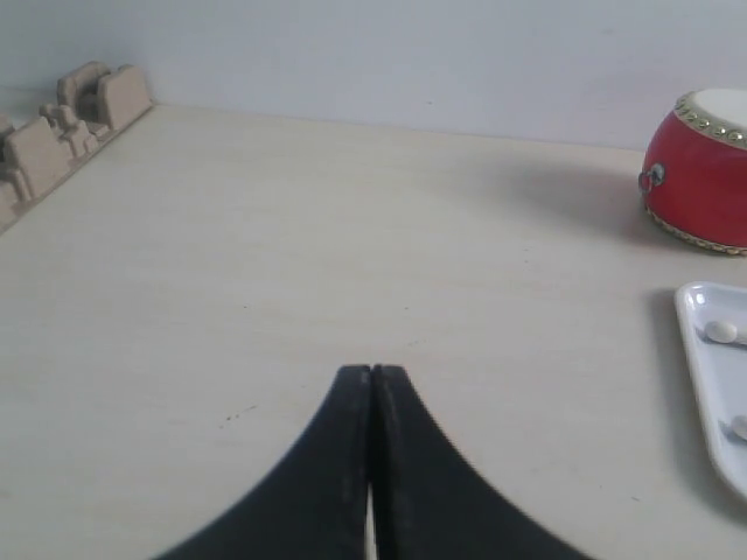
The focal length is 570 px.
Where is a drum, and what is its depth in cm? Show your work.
Position in the image: (693, 175)
Edges: (692, 92), (692, 243)
Apparent size = 243 - 92 = 151 px
Real size ≈ 12.8 cm
Distance from the camera = focal length · real size / apparent size = 570 · 12.8 / 151 = 48.3 cm
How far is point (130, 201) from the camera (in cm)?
51.5
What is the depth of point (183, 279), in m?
0.43
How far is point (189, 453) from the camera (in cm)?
30.8
